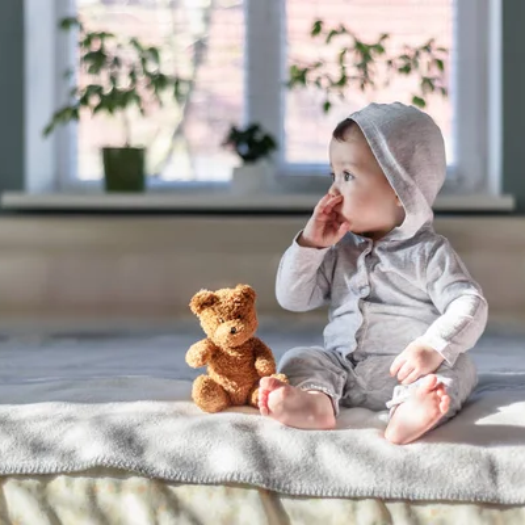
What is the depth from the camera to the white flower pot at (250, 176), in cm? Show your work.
Edge pixels: (231, 181), (275, 181)
Actual size across the line of sight: about 13.6 cm
Size in pixels = 275 - 231 = 44 px
Focal length: about 950 px
Distance = focal length * actual size / size in pixels = 950 * 13.6 / 44 = 293.6 cm
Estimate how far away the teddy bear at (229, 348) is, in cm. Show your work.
Edge pixels: (239, 284), (238, 406)
Actual size across the line of sight: about 19.5 cm
Size in pixels = sqrt((239 - 238)^2 + (406 - 284)^2) = 122 px
Distance = focal length * actual size / size in pixels = 950 * 19.5 / 122 = 151.8 cm
